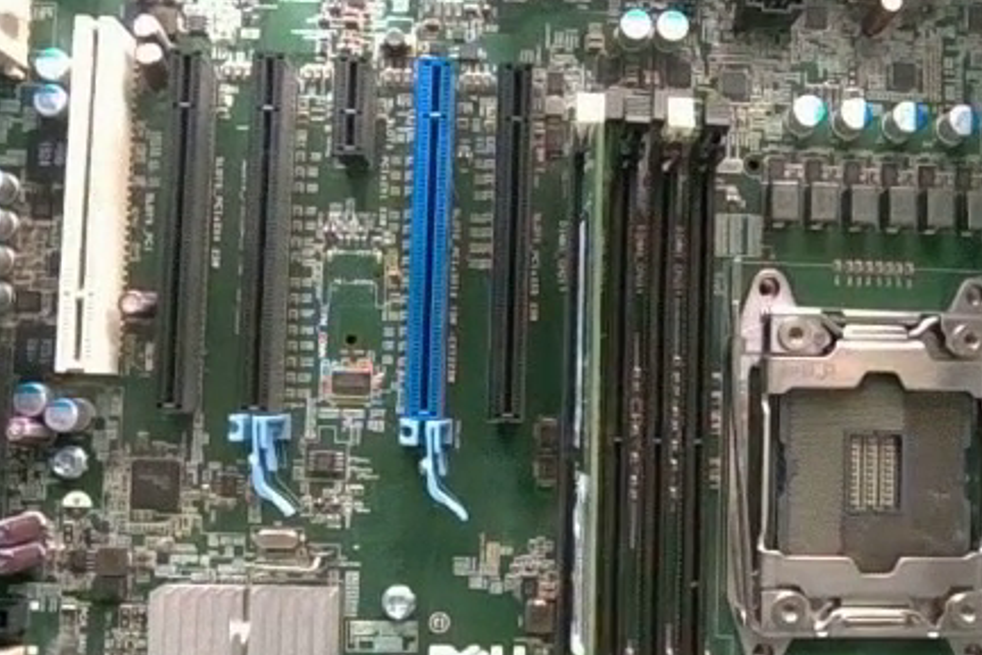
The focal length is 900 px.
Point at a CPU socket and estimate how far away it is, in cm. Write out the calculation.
Location: (864, 521)
Edge pixels: (874, 312), (874, 637)
Size in pixels = 637 − 312 = 325 px
Real size ≈ 8.3 cm
Distance from the camera = focal length × real size / size in pixels = 900 × 8.3 / 325 = 23.0 cm
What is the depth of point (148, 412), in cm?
22.4
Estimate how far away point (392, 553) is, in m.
0.23
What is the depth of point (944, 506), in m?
0.23
